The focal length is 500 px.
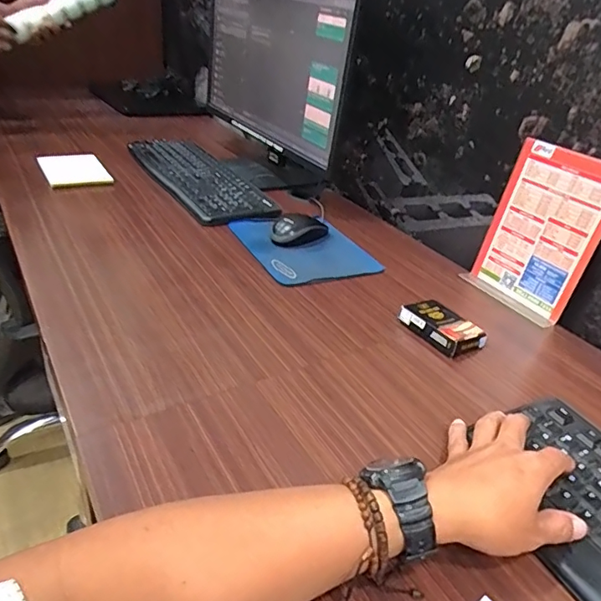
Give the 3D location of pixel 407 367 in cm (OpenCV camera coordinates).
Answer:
(12.0, 7.6, 56.7)

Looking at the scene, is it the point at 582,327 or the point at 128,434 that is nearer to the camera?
the point at 128,434

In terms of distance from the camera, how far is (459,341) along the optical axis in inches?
22.87

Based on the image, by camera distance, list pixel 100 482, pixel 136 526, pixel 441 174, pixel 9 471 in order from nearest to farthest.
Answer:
pixel 136 526 < pixel 100 482 < pixel 441 174 < pixel 9 471

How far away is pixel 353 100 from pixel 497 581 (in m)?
0.844

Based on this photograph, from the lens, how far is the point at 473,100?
766mm

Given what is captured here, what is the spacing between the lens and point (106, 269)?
861mm

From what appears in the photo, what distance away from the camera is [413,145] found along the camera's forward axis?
891 millimetres

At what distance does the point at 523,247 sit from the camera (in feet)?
2.342

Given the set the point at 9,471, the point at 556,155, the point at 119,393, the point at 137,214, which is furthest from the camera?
the point at 9,471

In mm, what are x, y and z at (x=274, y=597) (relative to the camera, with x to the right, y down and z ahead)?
(-15, 172, 290)

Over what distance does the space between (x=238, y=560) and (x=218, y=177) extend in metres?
0.828

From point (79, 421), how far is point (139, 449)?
0.217 ft

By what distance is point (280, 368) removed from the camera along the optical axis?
52.2cm

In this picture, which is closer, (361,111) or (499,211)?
(499,211)

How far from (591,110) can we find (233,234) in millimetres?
527

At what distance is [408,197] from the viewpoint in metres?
0.921

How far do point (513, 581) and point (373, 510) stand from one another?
139 millimetres

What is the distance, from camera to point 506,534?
0.329 m

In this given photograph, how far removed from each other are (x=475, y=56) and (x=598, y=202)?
0.967 feet

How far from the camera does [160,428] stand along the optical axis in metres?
0.452

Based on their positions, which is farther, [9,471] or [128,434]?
[9,471]

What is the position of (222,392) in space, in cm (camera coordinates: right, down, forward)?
(-7.7, 9.0, 49.3)
